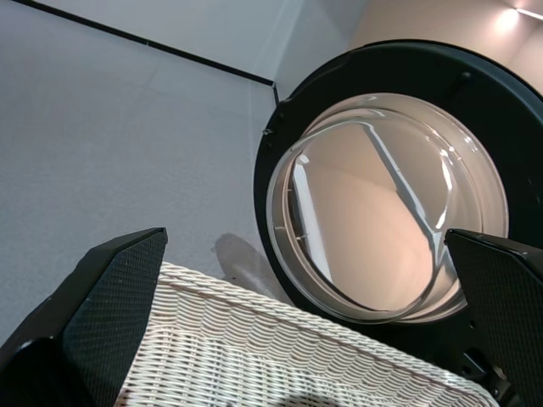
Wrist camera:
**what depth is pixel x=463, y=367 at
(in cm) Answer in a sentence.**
The distance between the lens and pixel x=463, y=367 is 38.1 cm.

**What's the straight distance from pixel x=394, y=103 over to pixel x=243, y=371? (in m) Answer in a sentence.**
Measured in 3D, the distance from pixel x=394, y=103 to pixel x=243, y=371 is 0.307 m.

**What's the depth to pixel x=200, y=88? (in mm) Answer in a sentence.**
From the lens, pixel x=200, y=88 is about 1362 mm away.

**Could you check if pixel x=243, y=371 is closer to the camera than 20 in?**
yes

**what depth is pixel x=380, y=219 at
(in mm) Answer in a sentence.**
From the viewpoint of this photo, pixel x=380, y=219 is 382 mm away.

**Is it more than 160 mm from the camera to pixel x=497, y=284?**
no

